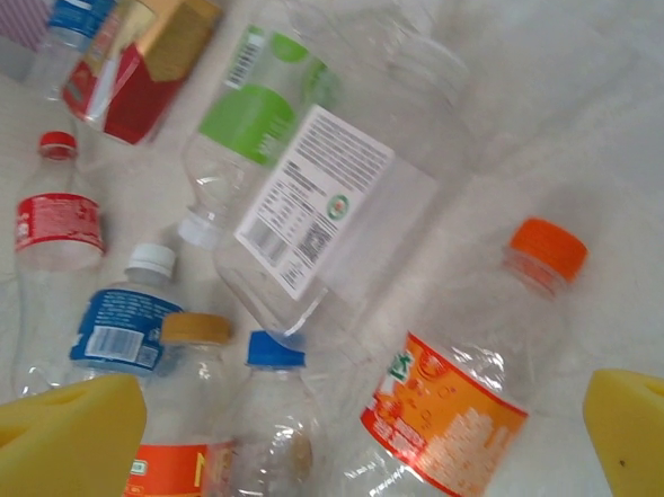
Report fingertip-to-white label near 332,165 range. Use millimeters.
145 millimetres
